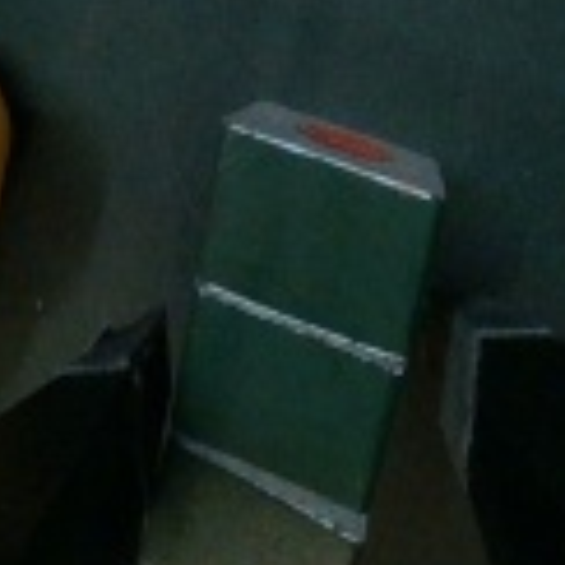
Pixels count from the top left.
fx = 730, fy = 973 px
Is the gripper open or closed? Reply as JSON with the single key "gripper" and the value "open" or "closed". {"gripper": "open"}
how far away is the small dark block-shaped sushi roll at (298, 303) from the camera in this shot
[inches] Answer in a sentence. The depth at the small dark block-shaped sushi roll at (298, 303) is 4.6 inches.
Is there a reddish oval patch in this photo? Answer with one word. Yes
I'm trying to figure out if the point at (252, 34) or the point at (118, 562) is closer to the camera. Which? Answer in a sentence. Between the point at (252, 34) and the point at (118, 562), the one more in the foreground is the point at (118, 562).
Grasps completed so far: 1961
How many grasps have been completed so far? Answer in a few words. 1961 grasps
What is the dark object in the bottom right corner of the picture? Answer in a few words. a gripper finger
